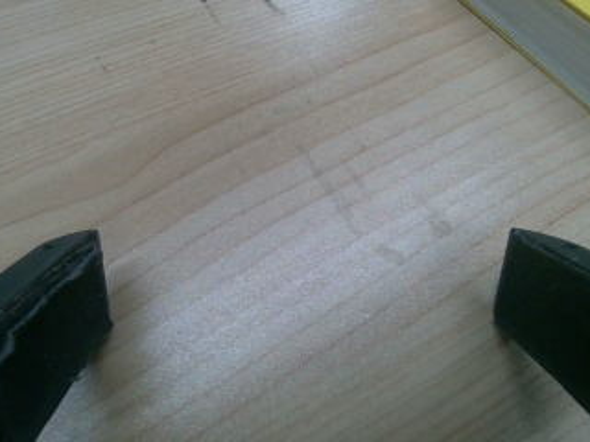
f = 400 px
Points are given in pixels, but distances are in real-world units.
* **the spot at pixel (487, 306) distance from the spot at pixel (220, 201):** 0.074 m
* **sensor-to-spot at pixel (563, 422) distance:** 0.094 m
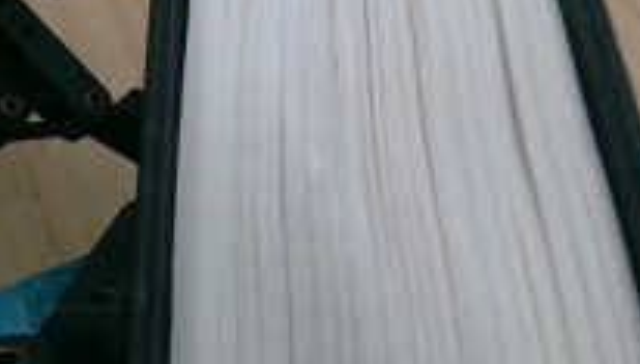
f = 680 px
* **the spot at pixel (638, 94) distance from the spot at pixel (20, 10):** 0.312 m
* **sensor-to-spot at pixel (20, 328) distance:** 0.250 m
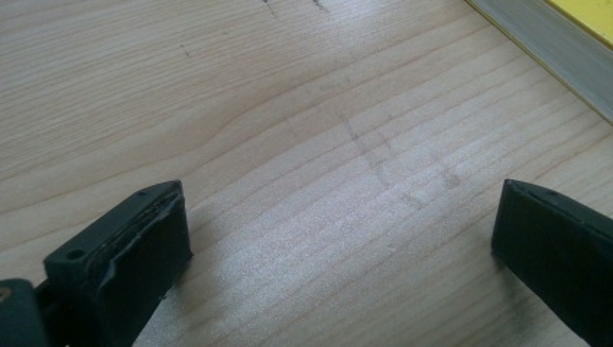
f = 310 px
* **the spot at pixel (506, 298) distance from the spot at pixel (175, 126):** 0.123 m
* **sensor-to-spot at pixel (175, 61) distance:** 0.130 m
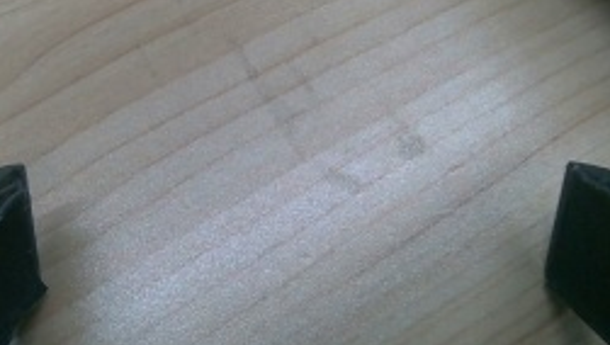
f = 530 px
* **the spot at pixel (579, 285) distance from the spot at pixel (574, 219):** 0.010 m
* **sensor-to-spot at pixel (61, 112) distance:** 0.106 m
